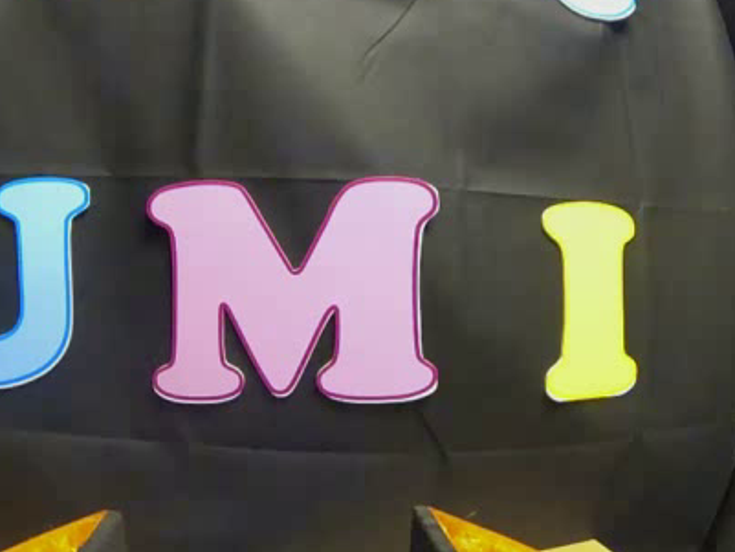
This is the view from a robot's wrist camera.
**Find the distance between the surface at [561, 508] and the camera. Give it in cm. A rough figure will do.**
roughly 81 centimetres

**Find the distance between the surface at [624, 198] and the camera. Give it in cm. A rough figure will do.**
roughly 86 centimetres

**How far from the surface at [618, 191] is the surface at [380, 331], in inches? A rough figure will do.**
roughly 18 inches

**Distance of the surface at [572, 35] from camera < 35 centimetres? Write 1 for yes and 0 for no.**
0

